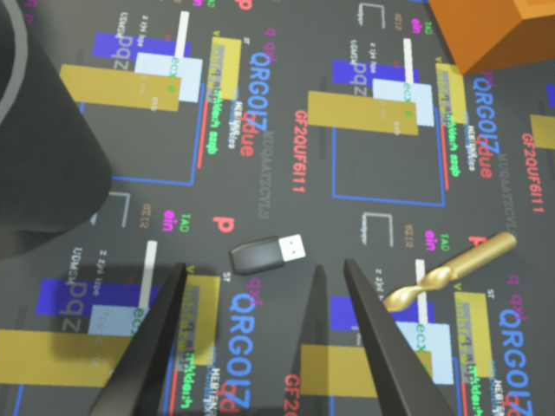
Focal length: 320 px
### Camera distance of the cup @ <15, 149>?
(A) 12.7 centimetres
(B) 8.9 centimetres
B

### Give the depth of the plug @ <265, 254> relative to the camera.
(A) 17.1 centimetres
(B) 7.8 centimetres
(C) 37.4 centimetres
A

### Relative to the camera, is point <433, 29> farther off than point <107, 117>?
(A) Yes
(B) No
A

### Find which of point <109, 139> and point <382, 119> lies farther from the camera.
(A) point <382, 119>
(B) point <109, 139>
A

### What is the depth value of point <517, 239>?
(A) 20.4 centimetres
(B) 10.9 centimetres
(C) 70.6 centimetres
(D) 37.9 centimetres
A

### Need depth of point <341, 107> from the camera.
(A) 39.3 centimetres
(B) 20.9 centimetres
B

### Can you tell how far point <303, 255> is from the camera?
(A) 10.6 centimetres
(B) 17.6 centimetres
B

